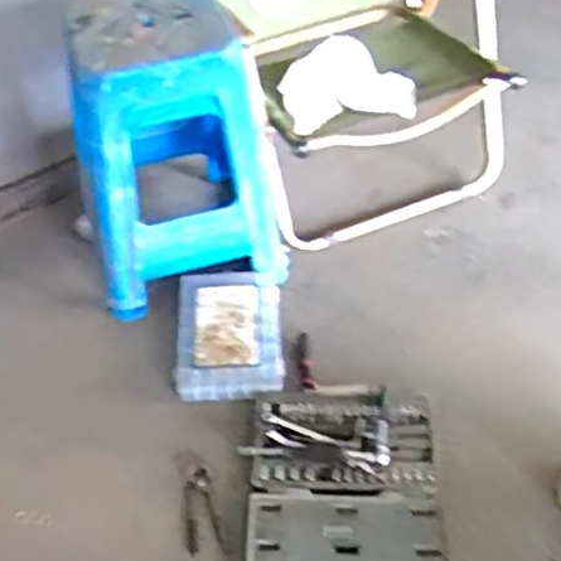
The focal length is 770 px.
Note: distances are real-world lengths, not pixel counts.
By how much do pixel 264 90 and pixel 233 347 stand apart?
0.52 meters

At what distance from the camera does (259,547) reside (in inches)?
44.50

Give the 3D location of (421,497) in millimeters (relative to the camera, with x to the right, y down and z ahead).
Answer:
(219, 336, 1186)

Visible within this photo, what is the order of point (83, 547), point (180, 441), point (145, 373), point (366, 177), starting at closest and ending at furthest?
point (83, 547) < point (180, 441) < point (145, 373) < point (366, 177)

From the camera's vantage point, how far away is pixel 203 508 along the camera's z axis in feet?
3.90

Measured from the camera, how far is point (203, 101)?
136.2cm

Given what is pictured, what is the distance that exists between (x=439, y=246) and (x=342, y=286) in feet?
0.82

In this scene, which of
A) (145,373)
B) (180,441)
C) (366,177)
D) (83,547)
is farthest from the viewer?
(366,177)

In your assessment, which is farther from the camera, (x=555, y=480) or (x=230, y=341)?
(x=230, y=341)

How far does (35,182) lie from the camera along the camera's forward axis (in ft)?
5.58

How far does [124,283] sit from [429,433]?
0.61m

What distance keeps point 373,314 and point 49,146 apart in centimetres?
81.7

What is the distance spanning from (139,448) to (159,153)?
66.9 centimetres

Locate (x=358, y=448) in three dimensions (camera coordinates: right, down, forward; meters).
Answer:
(0.126, 0.270, 1.231)

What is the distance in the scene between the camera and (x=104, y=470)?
4.179ft

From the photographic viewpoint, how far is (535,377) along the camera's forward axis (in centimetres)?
142.3

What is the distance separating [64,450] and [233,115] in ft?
2.14

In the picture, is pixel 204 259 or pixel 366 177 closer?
pixel 204 259

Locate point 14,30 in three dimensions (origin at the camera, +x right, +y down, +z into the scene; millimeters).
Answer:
(-619, -579, 1802)

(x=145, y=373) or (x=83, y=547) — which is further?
(x=145, y=373)

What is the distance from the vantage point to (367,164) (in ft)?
5.46

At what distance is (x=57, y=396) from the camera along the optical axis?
1423mm

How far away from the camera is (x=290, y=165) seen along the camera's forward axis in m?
1.66
